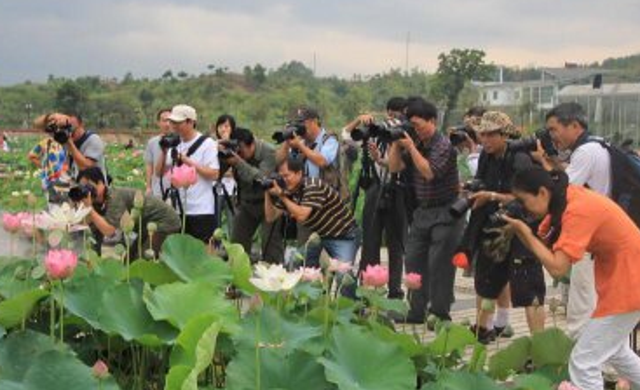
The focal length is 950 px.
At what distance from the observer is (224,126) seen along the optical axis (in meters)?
6.78

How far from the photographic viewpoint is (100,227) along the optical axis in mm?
4141

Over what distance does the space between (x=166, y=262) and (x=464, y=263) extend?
1.57 metres

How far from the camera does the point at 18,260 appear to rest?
124 inches

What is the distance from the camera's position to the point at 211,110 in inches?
1817

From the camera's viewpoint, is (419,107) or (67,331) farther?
(419,107)

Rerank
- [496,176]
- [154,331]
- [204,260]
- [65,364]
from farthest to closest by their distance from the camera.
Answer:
[496,176] → [204,260] → [154,331] → [65,364]

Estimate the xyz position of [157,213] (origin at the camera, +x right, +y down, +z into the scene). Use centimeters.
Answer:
(-89, 10, 520)

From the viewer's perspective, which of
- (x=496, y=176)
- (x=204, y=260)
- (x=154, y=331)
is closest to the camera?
(x=154, y=331)

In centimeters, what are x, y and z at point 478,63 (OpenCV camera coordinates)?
(674, -561, 4067)

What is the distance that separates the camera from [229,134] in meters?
6.57

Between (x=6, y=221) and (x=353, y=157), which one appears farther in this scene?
(x=353, y=157)

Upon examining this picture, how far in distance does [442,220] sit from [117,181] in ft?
31.8

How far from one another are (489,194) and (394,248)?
1645mm

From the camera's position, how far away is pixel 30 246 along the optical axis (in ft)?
12.2

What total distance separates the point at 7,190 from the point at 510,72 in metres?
58.6

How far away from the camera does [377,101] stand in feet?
164

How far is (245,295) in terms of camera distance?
10.9ft

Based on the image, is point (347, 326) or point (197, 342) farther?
point (347, 326)

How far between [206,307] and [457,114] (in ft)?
130

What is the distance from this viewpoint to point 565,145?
501cm

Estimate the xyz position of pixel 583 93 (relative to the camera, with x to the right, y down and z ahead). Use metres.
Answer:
(11.44, -4.44, 41.81)

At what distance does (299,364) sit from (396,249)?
3.80 metres
